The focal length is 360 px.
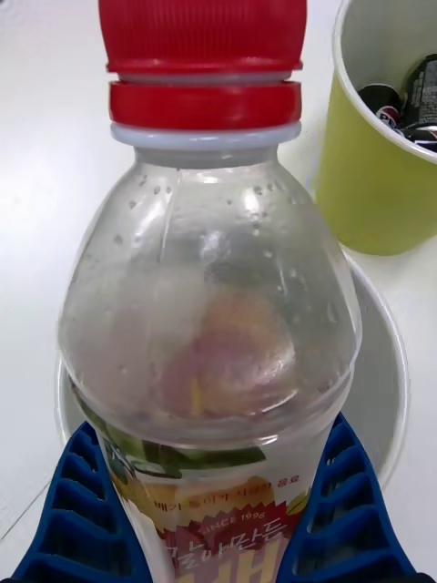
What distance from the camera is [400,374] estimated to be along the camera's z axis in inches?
7.76

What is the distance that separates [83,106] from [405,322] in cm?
53.8

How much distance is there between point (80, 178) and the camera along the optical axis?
0.499 m

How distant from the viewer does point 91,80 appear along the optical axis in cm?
54.0

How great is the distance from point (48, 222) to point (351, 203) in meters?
0.387

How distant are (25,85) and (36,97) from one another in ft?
0.112

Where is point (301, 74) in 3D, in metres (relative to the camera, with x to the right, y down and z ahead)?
(0.122, -0.317, 0.513)

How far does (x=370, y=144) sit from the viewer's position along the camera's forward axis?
0.259 m

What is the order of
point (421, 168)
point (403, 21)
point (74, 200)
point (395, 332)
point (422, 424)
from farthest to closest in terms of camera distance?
1. point (74, 200)
2. point (422, 424)
3. point (403, 21)
4. point (421, 168)
5. point (395, 332)

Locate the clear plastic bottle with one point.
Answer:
[209,328]

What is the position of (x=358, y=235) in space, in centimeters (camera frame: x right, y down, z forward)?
(16.0, -6.6, 40.5)

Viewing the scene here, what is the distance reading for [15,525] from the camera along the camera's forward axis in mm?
403

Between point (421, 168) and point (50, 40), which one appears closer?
point (421, 168)

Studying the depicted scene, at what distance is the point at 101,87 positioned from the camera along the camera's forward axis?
53.5 cm

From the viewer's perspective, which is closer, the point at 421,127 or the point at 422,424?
the point at 421,127

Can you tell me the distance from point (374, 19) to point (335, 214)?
0.174 metres

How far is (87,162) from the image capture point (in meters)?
0.504

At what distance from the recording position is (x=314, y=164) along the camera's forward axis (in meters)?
0.474
